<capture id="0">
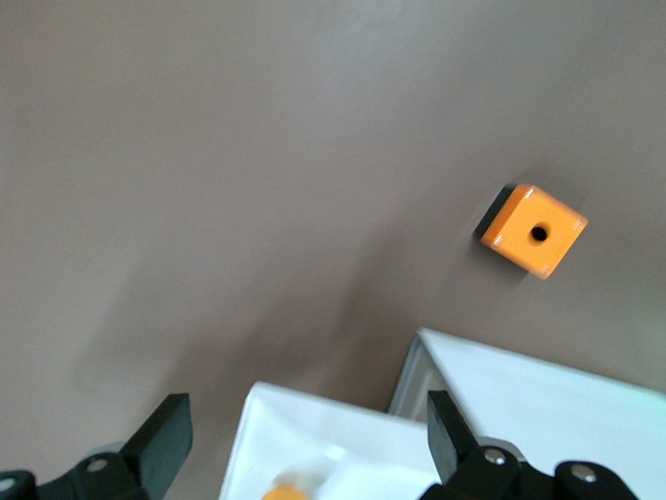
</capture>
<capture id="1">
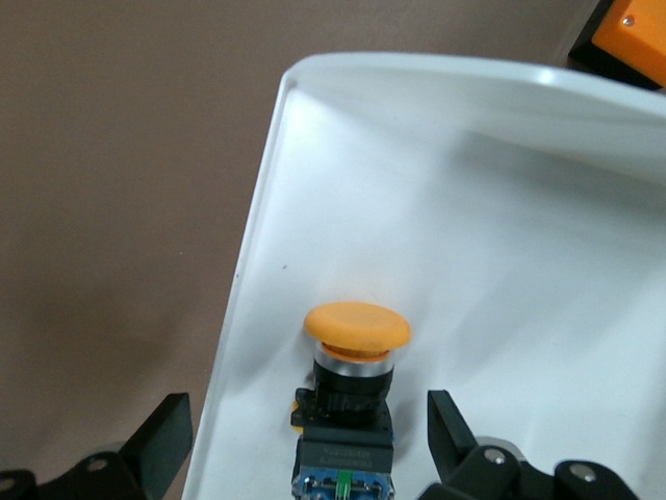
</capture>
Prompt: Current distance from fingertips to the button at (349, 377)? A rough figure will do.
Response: 3 cm

